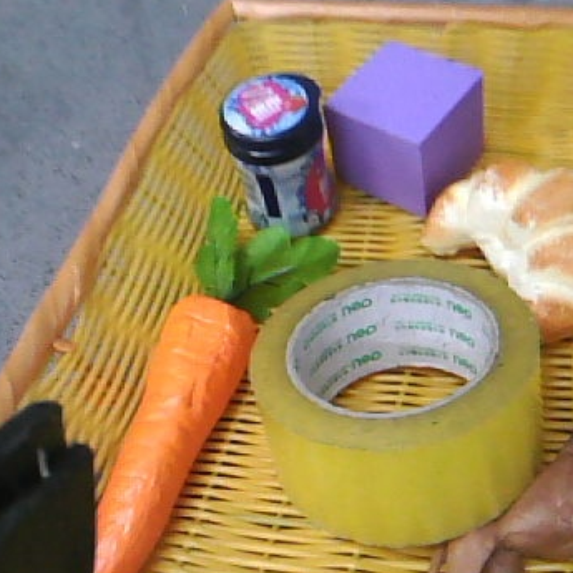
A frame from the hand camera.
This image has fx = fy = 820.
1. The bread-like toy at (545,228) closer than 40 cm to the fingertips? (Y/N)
Y
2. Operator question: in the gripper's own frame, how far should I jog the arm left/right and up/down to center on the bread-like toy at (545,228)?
right 9.3 cm; down 6.0 cm
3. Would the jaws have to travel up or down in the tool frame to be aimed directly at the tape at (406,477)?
down
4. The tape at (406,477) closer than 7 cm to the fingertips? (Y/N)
N
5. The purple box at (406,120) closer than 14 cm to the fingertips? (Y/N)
N
